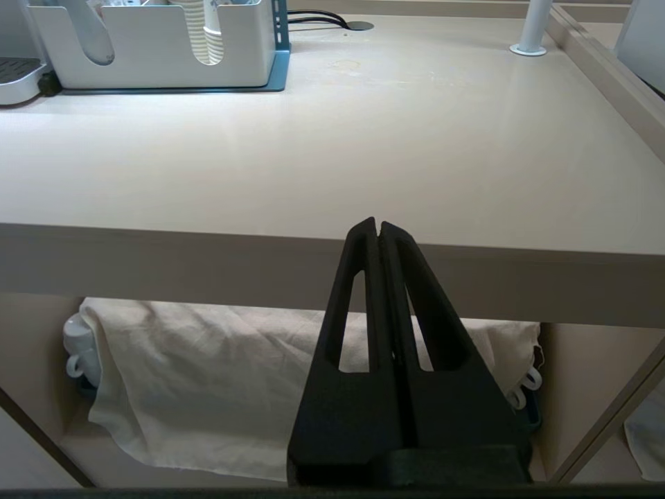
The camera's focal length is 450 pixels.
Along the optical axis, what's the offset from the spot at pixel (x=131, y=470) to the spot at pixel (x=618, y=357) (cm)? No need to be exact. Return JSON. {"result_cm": -28}
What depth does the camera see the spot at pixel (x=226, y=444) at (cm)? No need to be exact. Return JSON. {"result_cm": 75}
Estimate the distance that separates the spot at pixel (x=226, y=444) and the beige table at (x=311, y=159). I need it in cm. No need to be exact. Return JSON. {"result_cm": 52}
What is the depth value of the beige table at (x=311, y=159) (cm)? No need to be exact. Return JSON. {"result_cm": 48}
